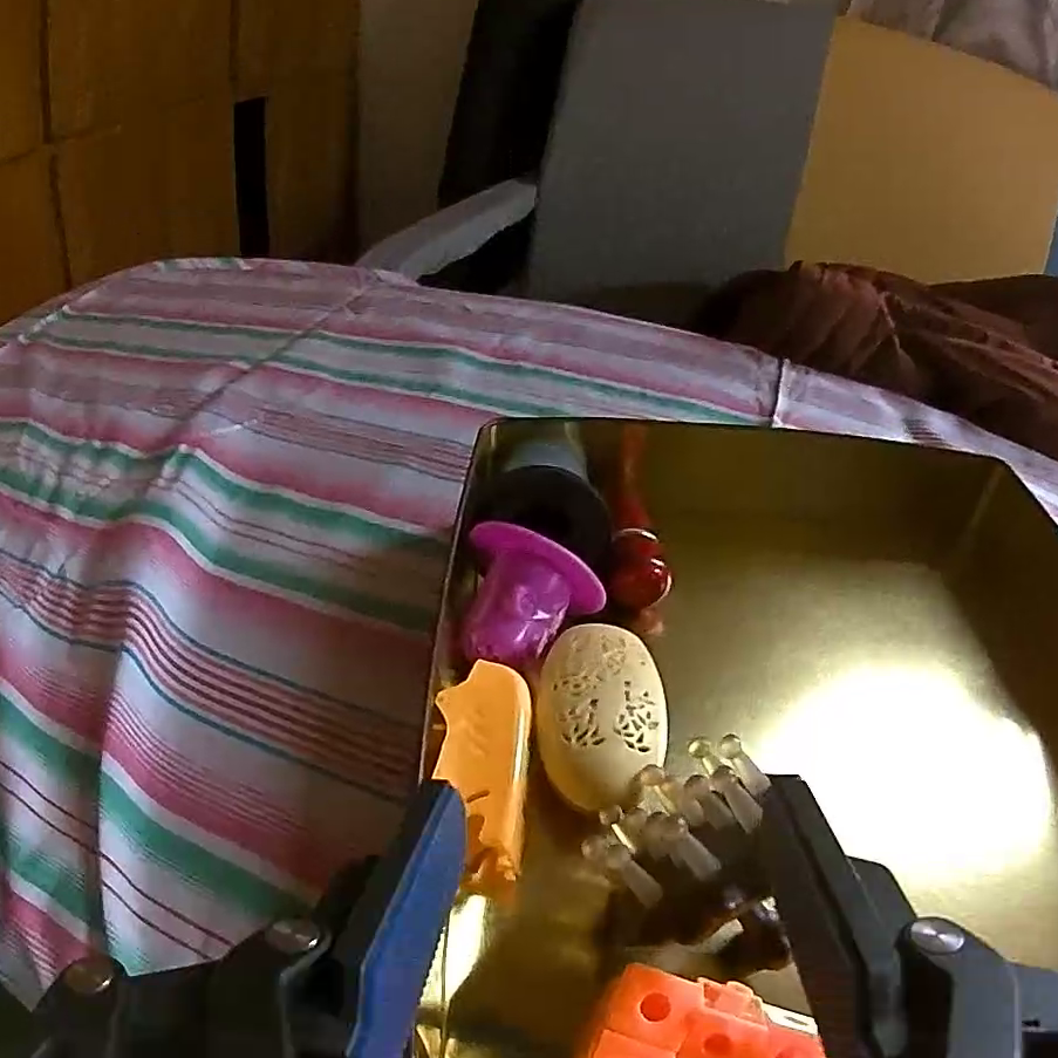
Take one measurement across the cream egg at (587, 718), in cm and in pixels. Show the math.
True span: about 4.3 cm
Endpoints: (534, 725), (667, 710)
Span in pixels = sqrt((667 - 534)^2 + (725 - 710)^2) = 134 px
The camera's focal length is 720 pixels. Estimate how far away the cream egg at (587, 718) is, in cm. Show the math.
Depth = focal length * true span / span in pixels = 720 * 4.3 / 134 = 23.1 cm
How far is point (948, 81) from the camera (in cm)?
74.0
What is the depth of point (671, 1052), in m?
0.158
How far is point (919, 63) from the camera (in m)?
0.739
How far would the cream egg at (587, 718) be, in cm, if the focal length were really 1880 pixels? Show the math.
Depth = focal length * true span / span in pixels = 1880 * 4.3 / 134 = 60.3 cm
